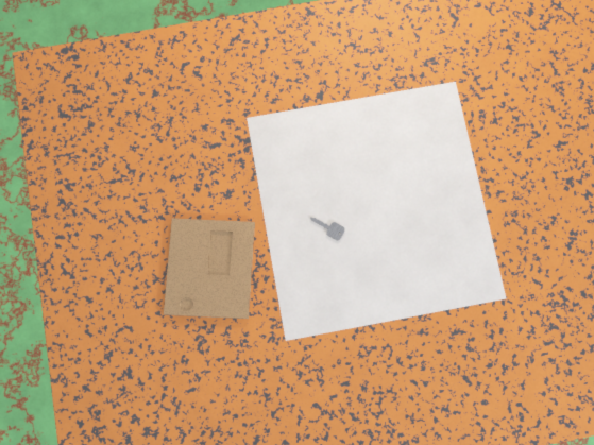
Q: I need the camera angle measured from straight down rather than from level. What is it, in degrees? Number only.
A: 12
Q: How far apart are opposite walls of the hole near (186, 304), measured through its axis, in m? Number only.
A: 0.020
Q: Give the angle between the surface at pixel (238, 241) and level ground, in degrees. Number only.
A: 1
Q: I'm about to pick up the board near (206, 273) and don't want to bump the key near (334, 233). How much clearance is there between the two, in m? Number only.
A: 0.086
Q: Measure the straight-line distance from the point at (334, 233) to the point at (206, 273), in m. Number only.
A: 0.203
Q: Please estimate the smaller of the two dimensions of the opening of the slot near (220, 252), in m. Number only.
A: 0.033
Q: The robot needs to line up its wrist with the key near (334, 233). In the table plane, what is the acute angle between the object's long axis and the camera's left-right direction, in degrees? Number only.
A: 30
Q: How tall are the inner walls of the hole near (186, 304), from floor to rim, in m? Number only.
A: 0.003
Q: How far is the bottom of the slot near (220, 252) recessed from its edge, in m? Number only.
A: 0.004
